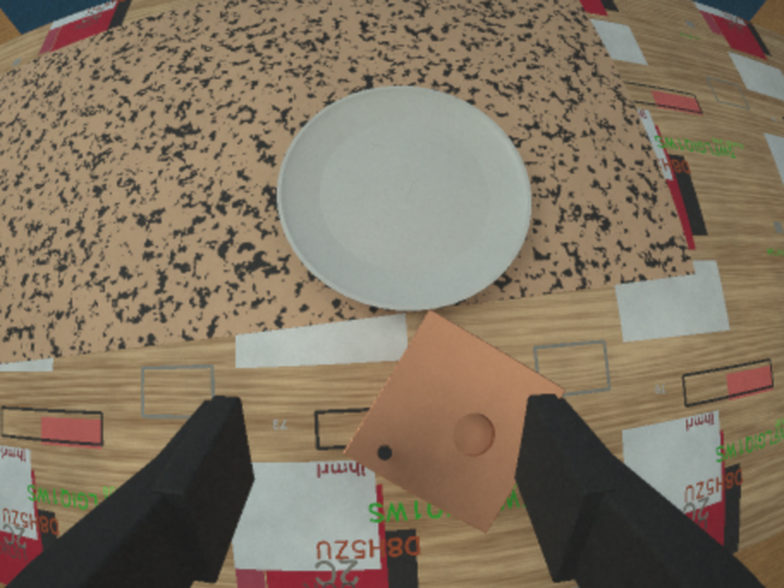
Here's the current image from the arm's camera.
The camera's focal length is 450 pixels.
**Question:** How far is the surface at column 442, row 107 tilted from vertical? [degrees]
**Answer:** About 69 deg.

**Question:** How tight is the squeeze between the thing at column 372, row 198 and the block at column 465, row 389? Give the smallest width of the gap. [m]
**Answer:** About 0.014 m.

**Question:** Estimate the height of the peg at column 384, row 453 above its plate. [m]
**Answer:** About 0.007 m.

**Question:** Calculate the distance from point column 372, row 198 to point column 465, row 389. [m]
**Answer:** About 0.140 m.

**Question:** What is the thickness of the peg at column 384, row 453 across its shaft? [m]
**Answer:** About 0.005 m.

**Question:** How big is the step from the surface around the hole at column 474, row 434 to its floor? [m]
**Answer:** About 0.005 m.

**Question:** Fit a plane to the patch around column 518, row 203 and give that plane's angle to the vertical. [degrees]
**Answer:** About 67 deg.

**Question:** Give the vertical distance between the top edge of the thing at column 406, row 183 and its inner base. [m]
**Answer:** About 0.008 m.

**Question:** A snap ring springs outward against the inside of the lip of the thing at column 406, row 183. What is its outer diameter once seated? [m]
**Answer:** About 0.145 m.

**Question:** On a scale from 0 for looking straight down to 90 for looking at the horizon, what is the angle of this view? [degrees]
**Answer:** About 15 deg.

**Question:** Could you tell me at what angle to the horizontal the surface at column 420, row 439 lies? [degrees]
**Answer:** About 0 deg.

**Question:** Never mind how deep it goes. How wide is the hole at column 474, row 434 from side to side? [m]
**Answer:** About 0.016 m.

